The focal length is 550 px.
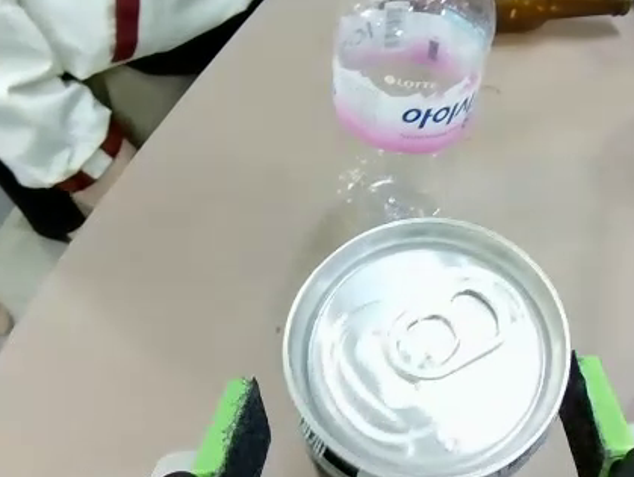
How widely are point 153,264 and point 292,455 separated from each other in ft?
0.395

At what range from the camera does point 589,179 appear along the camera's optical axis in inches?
11.16

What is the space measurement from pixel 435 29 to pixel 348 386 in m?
0.111

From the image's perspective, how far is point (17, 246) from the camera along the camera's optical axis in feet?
4.708

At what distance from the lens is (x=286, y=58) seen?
35.8cm

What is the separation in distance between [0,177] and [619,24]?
1.269 metres

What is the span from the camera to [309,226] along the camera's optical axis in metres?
0.276

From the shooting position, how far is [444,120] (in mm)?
185

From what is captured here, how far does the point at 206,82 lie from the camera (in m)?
0.351

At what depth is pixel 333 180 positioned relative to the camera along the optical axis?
0.961ft

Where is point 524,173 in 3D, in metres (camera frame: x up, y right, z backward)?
(0.036, 0.115, -0.289)

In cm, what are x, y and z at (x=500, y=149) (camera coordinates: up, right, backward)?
(5.1, 10.5, -29.9)

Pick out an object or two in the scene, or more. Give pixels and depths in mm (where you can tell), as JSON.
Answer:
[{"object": "dark blue can", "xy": [428, 352], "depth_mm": 104}, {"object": "small clear bottle", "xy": [416, 32]}]

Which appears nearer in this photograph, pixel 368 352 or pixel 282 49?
pixel 368 352

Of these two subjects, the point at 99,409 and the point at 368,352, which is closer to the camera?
the point at 368,352

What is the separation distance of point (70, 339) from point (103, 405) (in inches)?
1.59

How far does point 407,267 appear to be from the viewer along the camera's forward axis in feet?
0.374

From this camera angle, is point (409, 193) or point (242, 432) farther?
point (409, 193)
